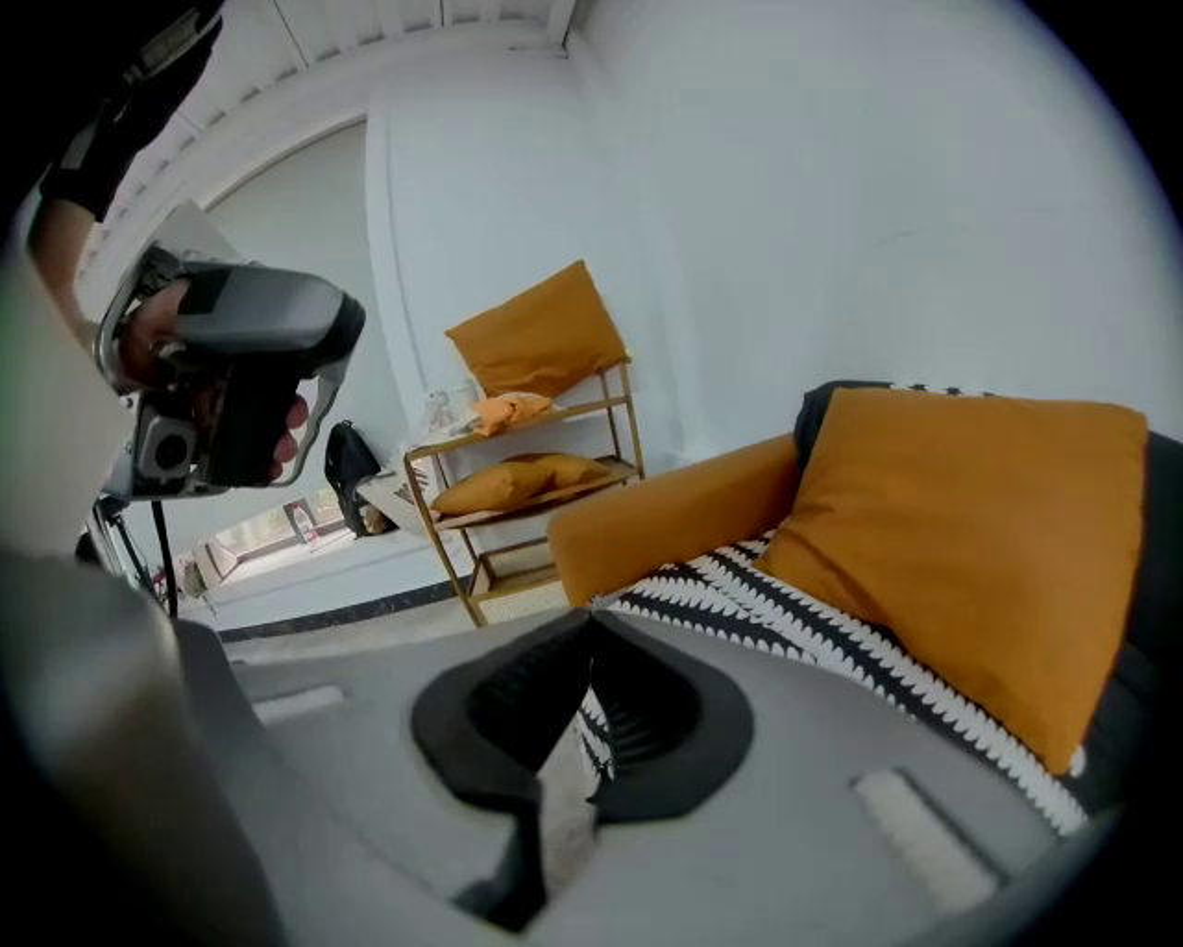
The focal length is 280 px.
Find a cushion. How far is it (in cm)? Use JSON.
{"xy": [551, 337], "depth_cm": 88.0}
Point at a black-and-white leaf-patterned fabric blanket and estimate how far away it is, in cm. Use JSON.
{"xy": [721, 596], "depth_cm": 37.9}
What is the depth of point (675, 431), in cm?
116.4
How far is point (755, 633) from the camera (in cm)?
30.3
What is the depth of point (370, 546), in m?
0.94
